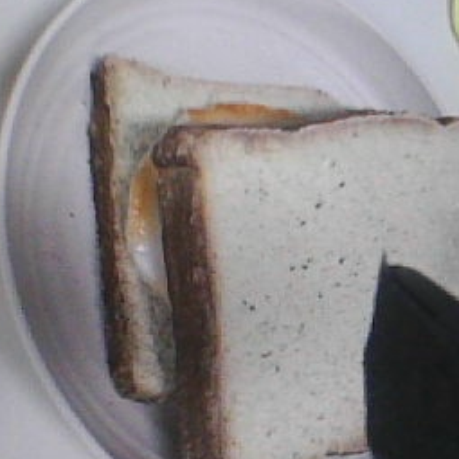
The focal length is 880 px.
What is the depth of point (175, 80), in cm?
29.8
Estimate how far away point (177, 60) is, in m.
0.324
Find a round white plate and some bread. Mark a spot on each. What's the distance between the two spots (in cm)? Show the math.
Round white plate: at (222, 18), depth ≈ 34.0 cm
Bread: at (285, 220), depth ≈ 26.0 cm
Difference in the image plane ≈ 7.0 cm
Depth difference = 34.0 - 26.0 = 8.0 cm
Distance = sqrt(difference in the image plane^2 + depth difference^2) = sqrt(7.0^2 + 8.0^2) = 10.6 cm
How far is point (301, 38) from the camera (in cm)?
35.7
